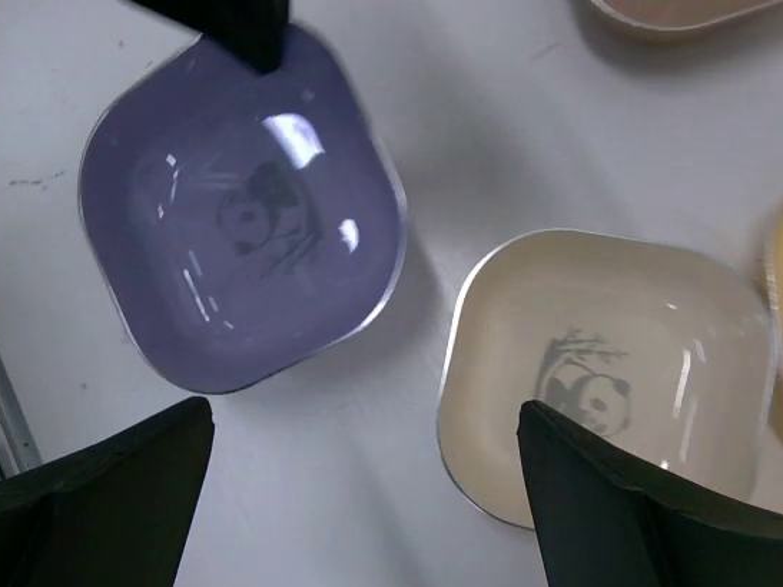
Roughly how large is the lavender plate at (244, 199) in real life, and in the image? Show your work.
True size ~ 14.5 cm
Opposite edges: (167, 63), (311, 352)
Size in pixels = sqrt((311 - 167)**2 + (352 - 63)**2) = 323 px
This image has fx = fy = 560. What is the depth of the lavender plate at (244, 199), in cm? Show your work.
Distance from the camera = focal length * true size / size in pixels = 560 * 14.5 / 323 = 25.1 cm
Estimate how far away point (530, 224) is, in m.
0.305
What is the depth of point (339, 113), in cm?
24.1
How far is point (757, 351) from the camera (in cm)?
25.8
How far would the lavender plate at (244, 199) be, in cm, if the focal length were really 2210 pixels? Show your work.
Distance from the camera = focal length * true size / size in pixels = 2210 * 14.5 / 323 = 99.2 cm
